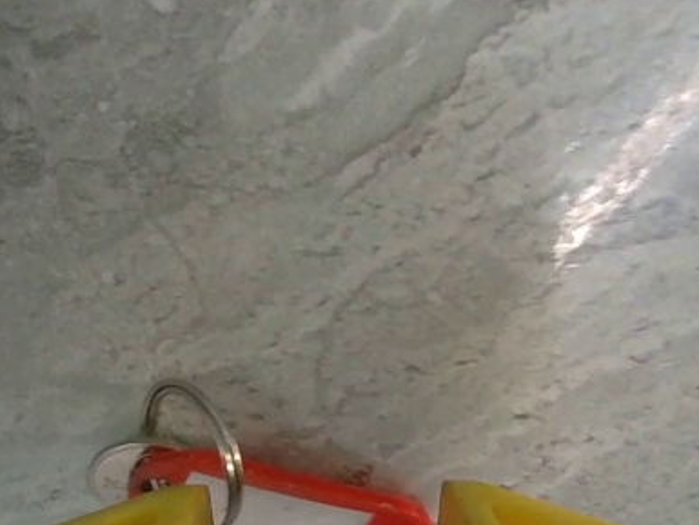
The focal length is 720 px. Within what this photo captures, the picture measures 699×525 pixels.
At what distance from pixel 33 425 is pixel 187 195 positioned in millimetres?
48

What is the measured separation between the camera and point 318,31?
8.2 centimetres

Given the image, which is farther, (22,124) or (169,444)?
(169,444)

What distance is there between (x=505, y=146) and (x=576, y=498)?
59 mm

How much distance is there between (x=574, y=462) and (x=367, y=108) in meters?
0.063

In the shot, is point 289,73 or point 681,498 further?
point 681,498

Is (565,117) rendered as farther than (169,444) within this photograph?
No

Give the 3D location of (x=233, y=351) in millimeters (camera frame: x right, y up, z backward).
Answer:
(-17, -13, -102)

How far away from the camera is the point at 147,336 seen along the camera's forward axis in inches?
3.98

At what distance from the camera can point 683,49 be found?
8.3 cm

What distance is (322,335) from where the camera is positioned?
10.0 centimetres

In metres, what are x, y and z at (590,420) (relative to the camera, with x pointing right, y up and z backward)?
(0.035, -0.023, -0.106)

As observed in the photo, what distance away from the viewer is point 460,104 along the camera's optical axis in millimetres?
86

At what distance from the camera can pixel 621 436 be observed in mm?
108

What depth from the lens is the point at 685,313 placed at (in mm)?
98

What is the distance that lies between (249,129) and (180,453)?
0.051 metres

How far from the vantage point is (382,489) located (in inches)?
4.44

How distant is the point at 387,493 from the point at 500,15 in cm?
7.3

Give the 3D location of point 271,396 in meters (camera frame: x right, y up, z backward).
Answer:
(-0.012, -0.020, -0.105)

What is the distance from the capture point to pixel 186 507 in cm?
8.2
